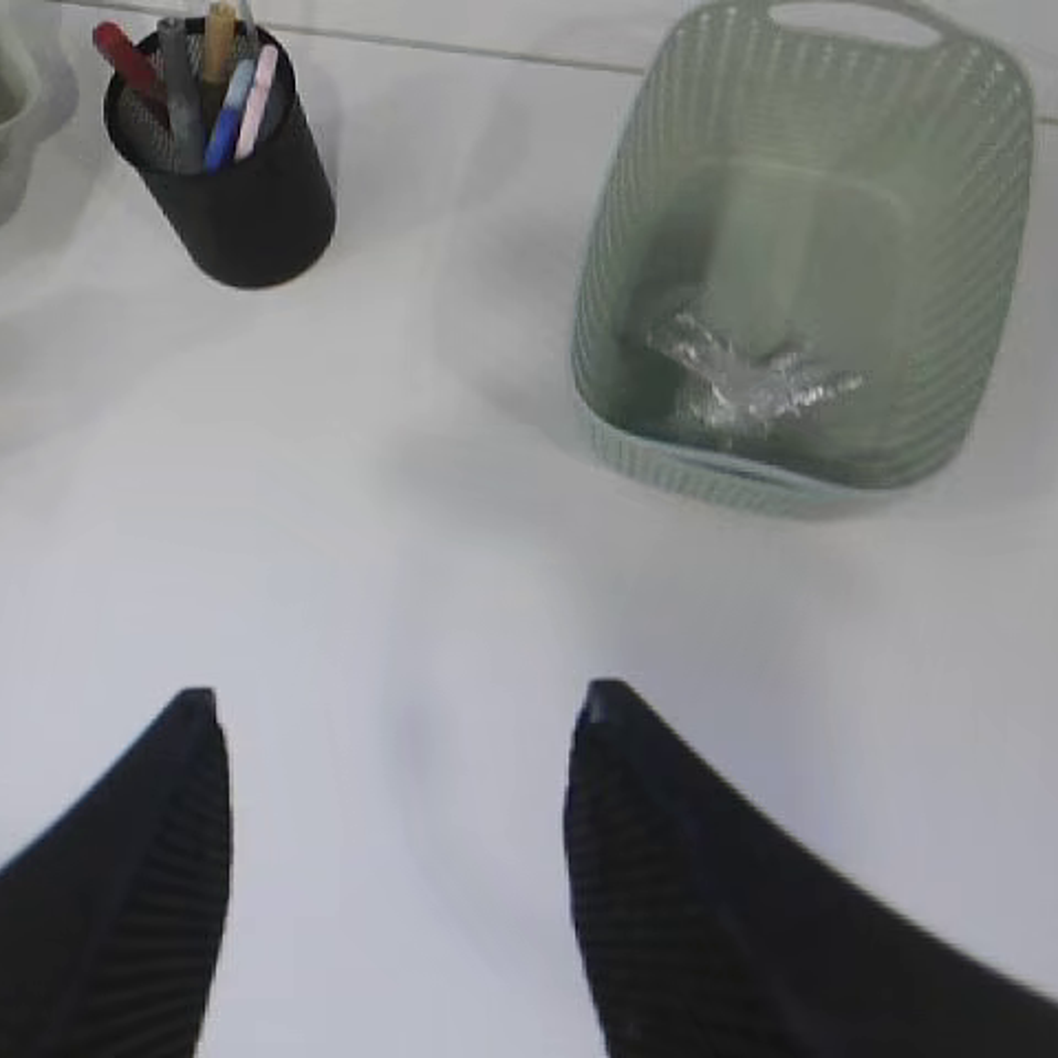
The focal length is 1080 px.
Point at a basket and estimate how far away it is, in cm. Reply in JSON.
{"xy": [825, 181], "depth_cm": 51.5}
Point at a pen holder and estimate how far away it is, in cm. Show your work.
Pixel: (256, 219)
Endpoints: (154, 194), (313, 142)
Size in pixels = √((313 - 154)² + (194 - 142)²) = 167 px
Actual size ≈ 7.3 cm
Depth = focal length × actual size / size in pixels = 1080 × 7.3 / 167 = 47.2 cm
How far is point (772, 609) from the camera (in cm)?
46.5
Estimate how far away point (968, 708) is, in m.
0.443
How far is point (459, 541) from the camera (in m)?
0.492
